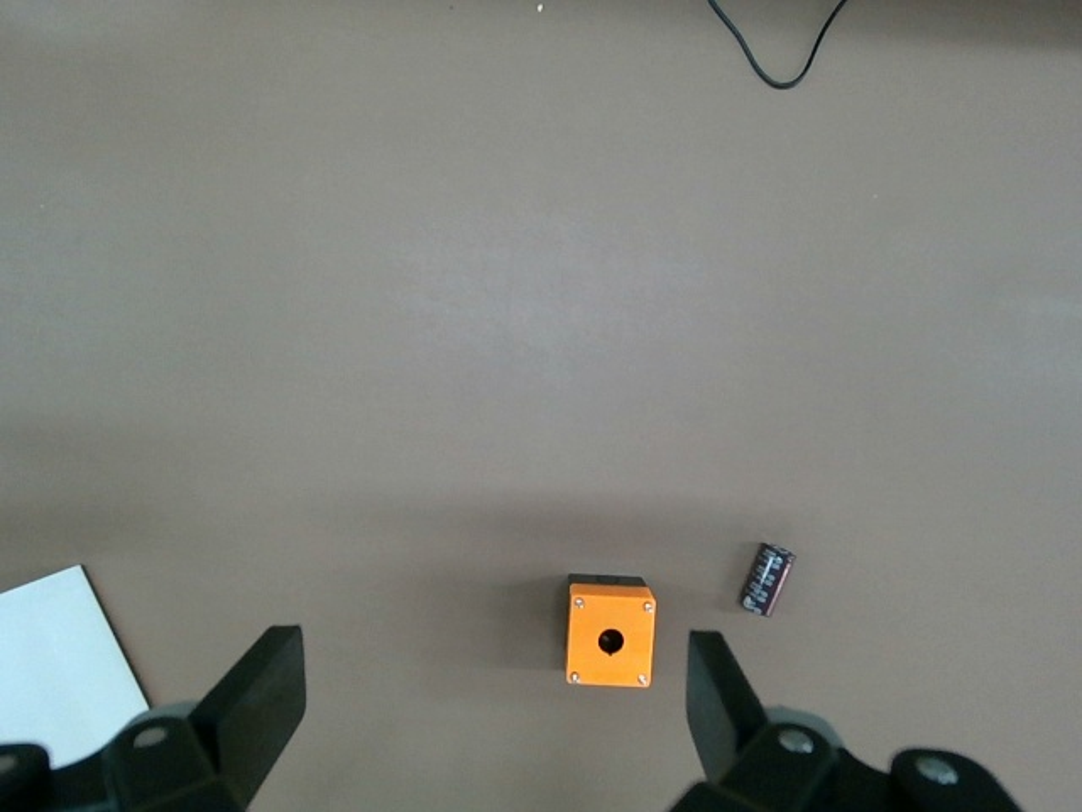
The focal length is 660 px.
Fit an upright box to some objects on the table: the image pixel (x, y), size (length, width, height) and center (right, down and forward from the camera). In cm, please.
1. orange box: [611, 619]; [8.6, 7.2, 6.3]; [5.9, 19.4, 58.6] cm
2. black battery: [771, 565]; [6.3, 2.7, 3.0]; [20.5, 15.8, 60.1] cm

